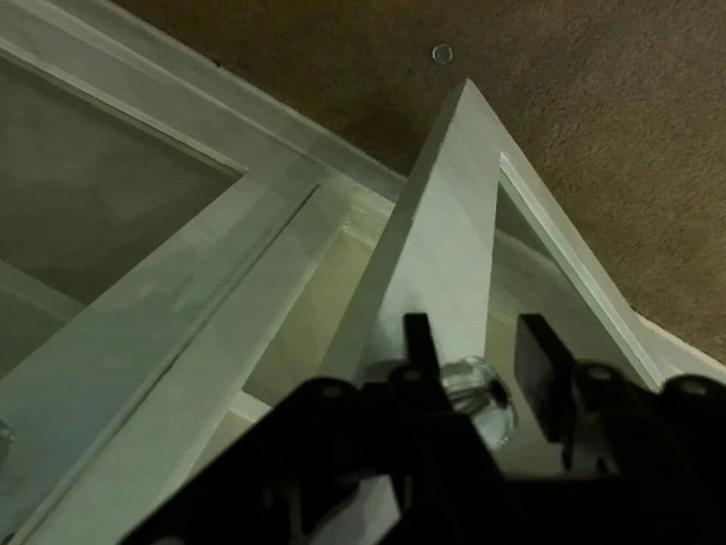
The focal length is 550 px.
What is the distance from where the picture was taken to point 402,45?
61.9 centimetres

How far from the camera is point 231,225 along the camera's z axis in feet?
1.53

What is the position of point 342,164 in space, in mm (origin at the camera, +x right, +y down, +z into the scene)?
(-25, -129, 665)

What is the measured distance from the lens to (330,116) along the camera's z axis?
0.68m

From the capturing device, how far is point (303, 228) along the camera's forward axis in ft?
1.77

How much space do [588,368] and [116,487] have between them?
25.3 cm

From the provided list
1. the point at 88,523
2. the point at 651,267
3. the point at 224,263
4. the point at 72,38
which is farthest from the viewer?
the point at 651,267

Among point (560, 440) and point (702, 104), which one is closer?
point (560, 440)

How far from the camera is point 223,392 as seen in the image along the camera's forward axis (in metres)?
0.36

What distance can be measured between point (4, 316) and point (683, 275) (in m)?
0.70

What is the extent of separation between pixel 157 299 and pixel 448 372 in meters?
0.26

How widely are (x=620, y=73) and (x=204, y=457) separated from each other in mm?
549

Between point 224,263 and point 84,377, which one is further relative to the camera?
point 224,263

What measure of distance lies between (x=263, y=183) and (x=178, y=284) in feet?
0.59

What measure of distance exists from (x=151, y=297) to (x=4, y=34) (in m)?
0.37

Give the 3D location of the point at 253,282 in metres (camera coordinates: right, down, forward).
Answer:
(-0.088, 0.008, 0.450)

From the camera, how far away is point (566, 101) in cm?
60.7

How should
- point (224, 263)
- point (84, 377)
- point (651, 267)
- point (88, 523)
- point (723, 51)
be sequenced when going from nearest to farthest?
point (88, 523) → point (84, 377) → point (224, 263) → point (723, 51) → point (651, 267)

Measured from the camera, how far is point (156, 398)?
0.33 meters

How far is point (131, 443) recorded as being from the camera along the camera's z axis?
12.04 inches

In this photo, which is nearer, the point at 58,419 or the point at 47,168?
the point at 58,419

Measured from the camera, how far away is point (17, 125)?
2.194ft

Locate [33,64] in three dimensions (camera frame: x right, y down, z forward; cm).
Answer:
(-31.6, -19.9, 54.4)
